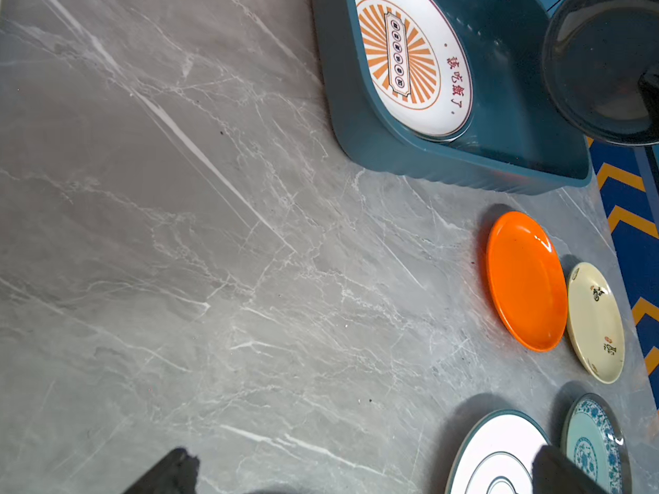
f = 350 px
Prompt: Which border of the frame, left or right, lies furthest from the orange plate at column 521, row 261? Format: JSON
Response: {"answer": "left"}

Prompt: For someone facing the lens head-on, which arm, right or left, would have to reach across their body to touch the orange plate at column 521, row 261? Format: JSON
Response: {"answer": "right"}

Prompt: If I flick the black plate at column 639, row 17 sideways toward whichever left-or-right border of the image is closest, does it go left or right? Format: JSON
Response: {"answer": "right"}

